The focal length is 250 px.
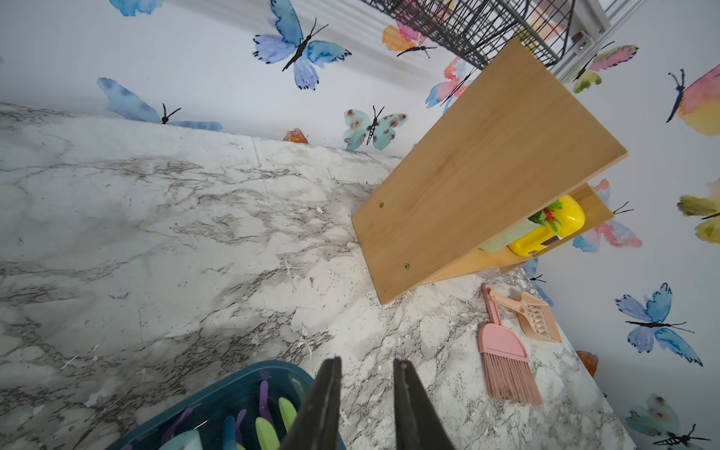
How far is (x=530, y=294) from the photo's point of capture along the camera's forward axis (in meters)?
0.601

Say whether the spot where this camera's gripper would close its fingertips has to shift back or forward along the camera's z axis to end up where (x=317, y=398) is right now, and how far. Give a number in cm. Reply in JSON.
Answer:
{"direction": "back", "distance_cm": 2.4}

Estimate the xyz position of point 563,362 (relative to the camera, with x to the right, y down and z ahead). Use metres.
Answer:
(0.420, 0.262, 0.532)

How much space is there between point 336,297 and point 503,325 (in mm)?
347

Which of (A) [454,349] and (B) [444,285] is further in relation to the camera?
(B) [444,285]

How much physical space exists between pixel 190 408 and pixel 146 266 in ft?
0.492

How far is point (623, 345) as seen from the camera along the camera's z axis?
55.4 centimetres

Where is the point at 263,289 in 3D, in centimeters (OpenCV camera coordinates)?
(-12.0, 6.7, 30.2)

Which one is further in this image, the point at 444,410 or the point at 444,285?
the point at 444,285

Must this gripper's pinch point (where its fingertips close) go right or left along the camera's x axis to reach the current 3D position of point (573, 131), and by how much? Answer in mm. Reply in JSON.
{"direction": "right", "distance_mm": 177}

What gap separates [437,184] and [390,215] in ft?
0.273

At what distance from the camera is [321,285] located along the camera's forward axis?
34.3 centimetres

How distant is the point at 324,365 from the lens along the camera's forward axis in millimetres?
84

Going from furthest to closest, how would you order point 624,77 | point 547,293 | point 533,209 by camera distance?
point 547,293, point 624,77, point 533,209

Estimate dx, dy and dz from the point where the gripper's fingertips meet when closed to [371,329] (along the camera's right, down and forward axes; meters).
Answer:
(0.010, 0.079, 0.252)

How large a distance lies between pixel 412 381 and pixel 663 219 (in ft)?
2.345

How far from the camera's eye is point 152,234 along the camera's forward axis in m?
0.273

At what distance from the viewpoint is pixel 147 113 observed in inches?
13.35

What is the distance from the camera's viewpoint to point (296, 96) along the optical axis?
41.4 cm

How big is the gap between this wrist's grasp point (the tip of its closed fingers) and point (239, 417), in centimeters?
19.0

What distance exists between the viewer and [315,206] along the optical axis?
1.342ft

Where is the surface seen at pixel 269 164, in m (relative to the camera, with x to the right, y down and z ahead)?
(-0.150, -0.097, 0.404)

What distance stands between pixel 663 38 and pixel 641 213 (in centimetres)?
31.1

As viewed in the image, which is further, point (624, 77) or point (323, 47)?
point (624, 77)

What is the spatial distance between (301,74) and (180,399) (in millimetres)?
406

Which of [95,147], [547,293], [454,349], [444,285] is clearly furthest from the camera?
[547,293]

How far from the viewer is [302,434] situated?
60mm
